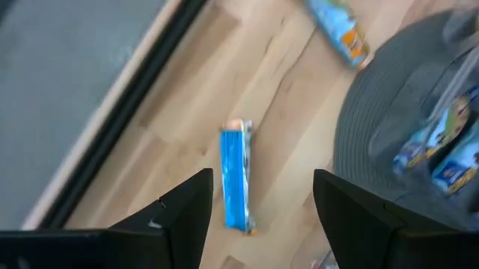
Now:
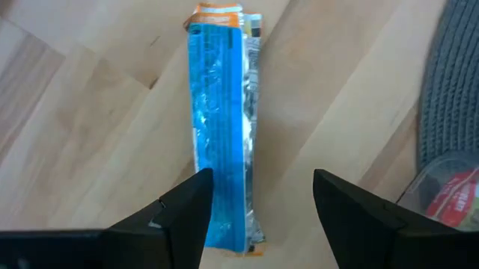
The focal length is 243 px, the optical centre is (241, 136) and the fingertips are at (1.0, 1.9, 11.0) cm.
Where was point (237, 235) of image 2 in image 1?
[242, 221]
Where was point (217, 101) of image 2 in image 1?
[232, 162]
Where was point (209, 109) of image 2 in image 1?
[229, 166]
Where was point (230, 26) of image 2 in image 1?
[237, 129]
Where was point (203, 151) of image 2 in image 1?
[226, 184]
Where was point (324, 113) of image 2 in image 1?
[283, 165]
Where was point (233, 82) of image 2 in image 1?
[238, 154]
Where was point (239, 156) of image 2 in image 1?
[242, 187]
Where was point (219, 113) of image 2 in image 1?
[233, 167]
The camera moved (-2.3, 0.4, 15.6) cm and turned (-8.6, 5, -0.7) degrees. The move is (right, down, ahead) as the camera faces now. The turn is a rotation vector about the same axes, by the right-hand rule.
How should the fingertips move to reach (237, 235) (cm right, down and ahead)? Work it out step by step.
Same point in image 1: (242, 221)
Lens distortion: small
With the camera's turn undone = (242, 221) rotated by (8.6, -5, 0.7) degrees = (220, 182)
Parallax in y = 182 - 235 = -53 px
Pixels from centre = 182 - 136 = 46 px
Depth = (focal length · move down - pixels from centre · move ahead) / parallax = (243 · 0.4 - 46 · 15.6) / (-53) = (97.2 - 717.6) / (-53) = -620.4 / (-53) = 11.7 cm
Right of the camera = (x - centre x) · depth / focal length = (237 - 241) · 11.7 / 243 = -0.2 cm
Down from the camera = (y - centre y) · depth / focal length = (235 - 136) · 11.7 / 243 = 4.8 cm
From the fingertips = (right, down, depth) - fingertips = (-0.2, 4.8, 11.7) - (1.0, 1.9, 11.0) = (-1.2, 2.9, 0.7) cm
If I closed now, would that point be between the fingertips? no
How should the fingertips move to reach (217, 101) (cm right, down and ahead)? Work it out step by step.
Same point in image 1: (232, 162)
Lens distortion: small
With the camera's turn undone = (232, 162) rotated by (8.6, -5, 0.7) degrees = (211, 125)
Parallax in y = 125 - 101 = 24 px
Pixels from centre = 125 - 136 = -11 px
Depth = (focal length · move down - pixels from centre · move ahead) / parallax = (243 · 0.4 - (-11) · 15.6) / 24 = (97.2 - (-171.6)) / 24 = 268.8 / 24 = 11.2 cm
Right of the camera = (x - centre x) · depth / focal length = (217 - 241) · 11.2 / 243 = -1.1 cm
Down from the camera = (y - centre y) · depth / focal length = (101 - 136) · 11.2 / 243 = -1.6 cm
From the fingertips = (right, down, depth) - fingertips = (-1.1, -1.6, 11.2) - (1.0, 1.9, 11.0) = (-2.1, -3.5, 0.2) cm
If I closed now, would that point be between the fingertips? no
